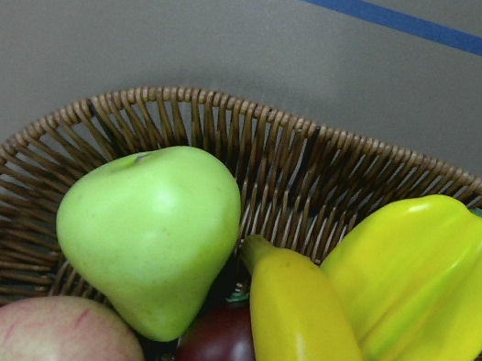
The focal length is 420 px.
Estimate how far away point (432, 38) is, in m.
0.240
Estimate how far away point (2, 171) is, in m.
0.190
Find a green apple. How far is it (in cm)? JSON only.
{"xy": [147, 224], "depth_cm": 15.9}
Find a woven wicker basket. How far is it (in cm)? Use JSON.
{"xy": [310, 178], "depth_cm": 21.5}
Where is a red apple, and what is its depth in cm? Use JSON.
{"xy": [64, 344], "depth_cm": 15.8}
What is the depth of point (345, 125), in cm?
23.7
